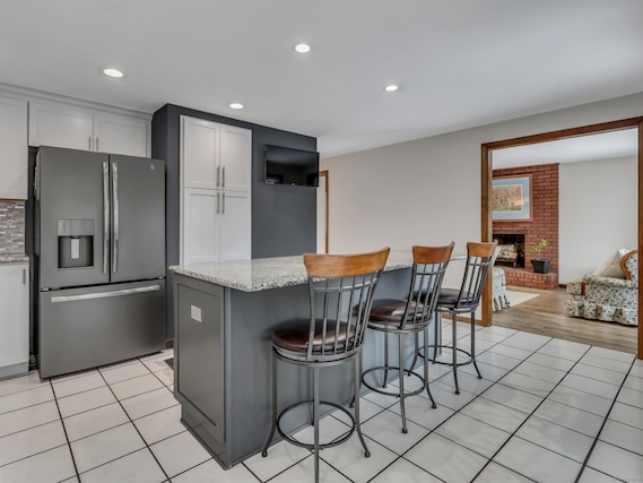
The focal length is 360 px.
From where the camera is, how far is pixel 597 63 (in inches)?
109

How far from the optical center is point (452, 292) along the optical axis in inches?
116

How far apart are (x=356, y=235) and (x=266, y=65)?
3676mm

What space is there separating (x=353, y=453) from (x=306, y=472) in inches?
11.3

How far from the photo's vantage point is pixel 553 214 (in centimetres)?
732

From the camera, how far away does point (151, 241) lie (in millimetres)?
3267

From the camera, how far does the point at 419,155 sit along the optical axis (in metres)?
5.08

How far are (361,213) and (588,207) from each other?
4.32 metres

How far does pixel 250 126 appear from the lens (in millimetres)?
4165

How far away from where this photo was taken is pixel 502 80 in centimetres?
304

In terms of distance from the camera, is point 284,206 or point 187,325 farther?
point 284,206

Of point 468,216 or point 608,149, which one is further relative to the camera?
point 608,149

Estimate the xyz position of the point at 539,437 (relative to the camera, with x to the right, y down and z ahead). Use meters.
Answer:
(1.25, 1.12, 2.12)

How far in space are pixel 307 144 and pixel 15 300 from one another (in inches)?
139

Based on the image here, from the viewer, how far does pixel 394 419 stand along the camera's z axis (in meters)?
2.30

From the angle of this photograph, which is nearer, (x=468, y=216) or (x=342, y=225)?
(x=468, y=216)

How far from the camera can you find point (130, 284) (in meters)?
3.16

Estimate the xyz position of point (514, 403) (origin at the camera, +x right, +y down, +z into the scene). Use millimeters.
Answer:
(1319, 1107, 2527)

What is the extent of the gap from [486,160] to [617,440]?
124 inches

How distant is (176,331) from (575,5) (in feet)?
9.66

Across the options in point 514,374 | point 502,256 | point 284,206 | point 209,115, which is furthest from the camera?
point 502,256

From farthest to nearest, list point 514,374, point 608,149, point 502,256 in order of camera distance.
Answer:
1. point 502,256
2. point 608,149
3. point 514,374

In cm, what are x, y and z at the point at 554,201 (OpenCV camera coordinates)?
(456, -78, 727)
